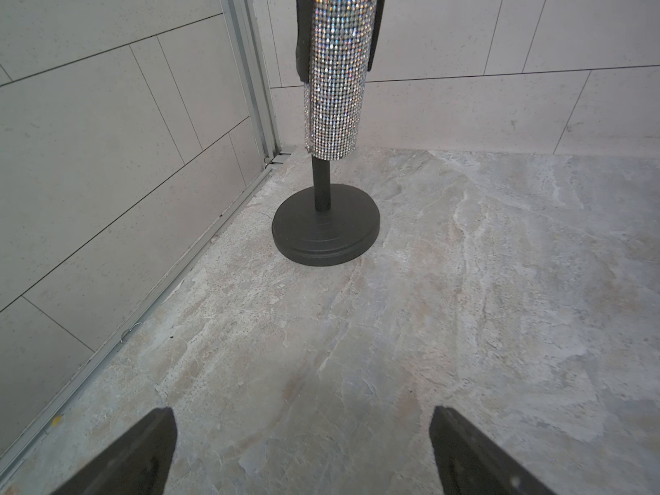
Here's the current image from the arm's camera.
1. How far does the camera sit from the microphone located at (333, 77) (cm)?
15.9
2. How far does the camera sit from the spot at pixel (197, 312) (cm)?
22.7
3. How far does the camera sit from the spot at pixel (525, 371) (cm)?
17.5
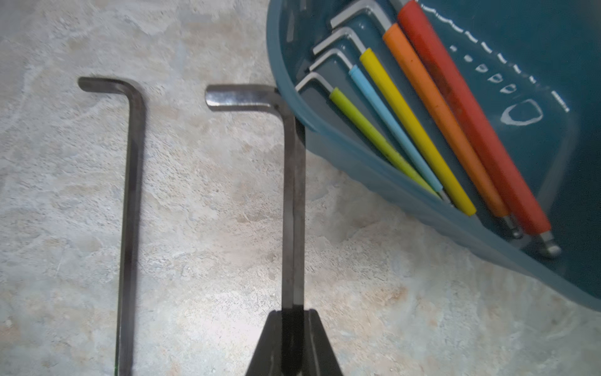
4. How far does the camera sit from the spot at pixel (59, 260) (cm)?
15.2
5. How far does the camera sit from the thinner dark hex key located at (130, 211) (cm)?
14.9
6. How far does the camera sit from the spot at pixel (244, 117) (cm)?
16.3
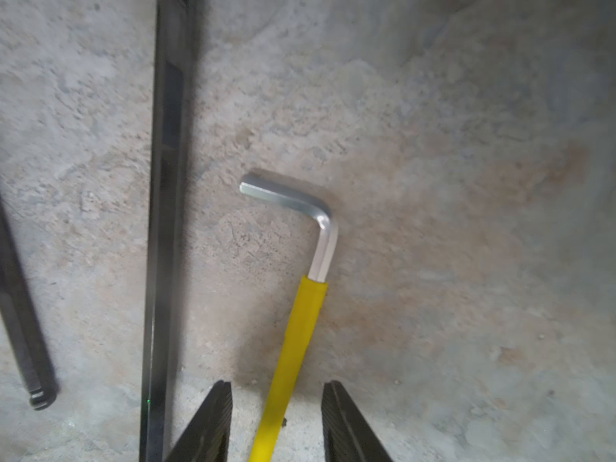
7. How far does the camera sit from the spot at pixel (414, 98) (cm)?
9.1
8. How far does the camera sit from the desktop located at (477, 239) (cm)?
9.9
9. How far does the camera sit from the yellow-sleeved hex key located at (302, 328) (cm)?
9.1
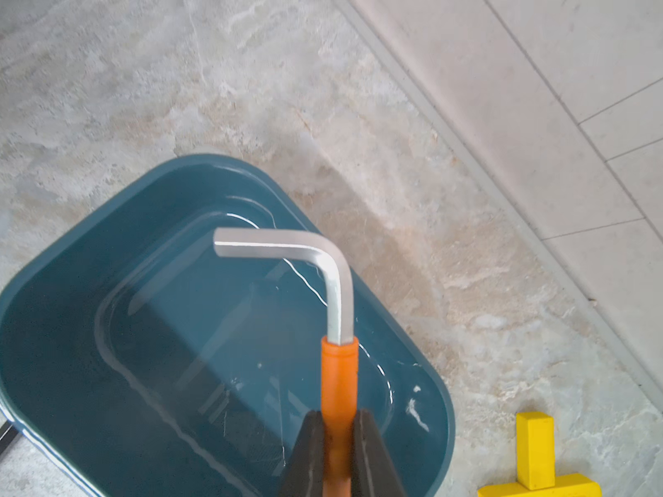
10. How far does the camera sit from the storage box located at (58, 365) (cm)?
16.5
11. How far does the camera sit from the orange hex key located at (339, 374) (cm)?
7.8
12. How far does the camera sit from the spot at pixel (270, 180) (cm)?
16.8
